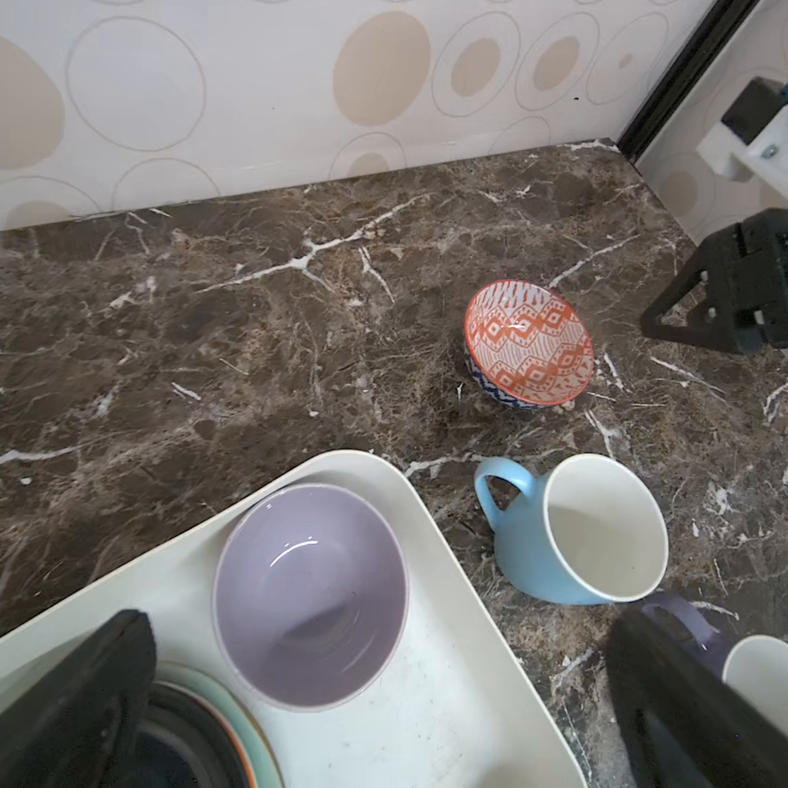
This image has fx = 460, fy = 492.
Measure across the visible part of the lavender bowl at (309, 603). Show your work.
Actual size ≈ 11.1 cm
Edge pixels: (216, 574), (404, 619)
Size in pixels = √((404 - 216)² + (619 - 574)²) = 193 px
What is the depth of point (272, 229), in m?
0.47
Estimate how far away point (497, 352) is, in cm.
44.4
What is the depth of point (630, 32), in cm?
54.7
